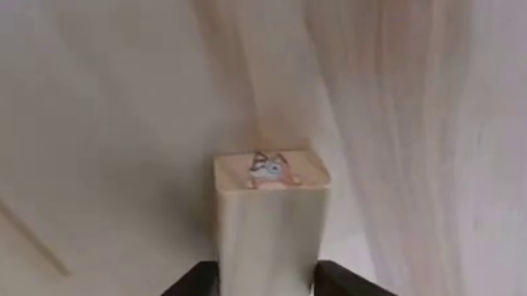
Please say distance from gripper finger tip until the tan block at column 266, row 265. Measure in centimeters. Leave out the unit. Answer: 1.1
